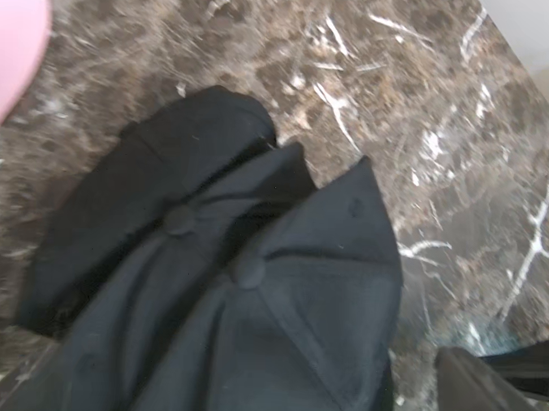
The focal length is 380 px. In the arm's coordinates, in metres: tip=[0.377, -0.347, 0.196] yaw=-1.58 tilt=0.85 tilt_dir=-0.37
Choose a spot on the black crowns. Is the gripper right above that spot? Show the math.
Black crowns: pixel (228, 282)
Where the gripper would land: (183, 328)
Gap right in the picture ≈ 0.019 m
Gap up in the picture ≈ 0.018 m
Picture right, in the arm's axes = (cos(yaw), sin(yaw)) = (cos(-1.58), sin(-1.58)) = (-0.009, -1.000)
Picture up, in the arm's axes = (-sin(yaw), cos(yaw)) = (1.000, -0.009)
Move = gap right * picture right + gap up * picture up = 0.019 * (-0.009, -1.000) + 0.018 * (1.000, -0.009) = (0.018, -0.019) m
Goal = tip + move = (0.377, -0.347) + (0.018, -0.019) = (0.395, -0.366) m
Length of the move = sqrt(0.018^2 + (-0.019)^2) = 0.026 m
Lined up (within 0.02 m)? 0.026 >= 0.02, so no
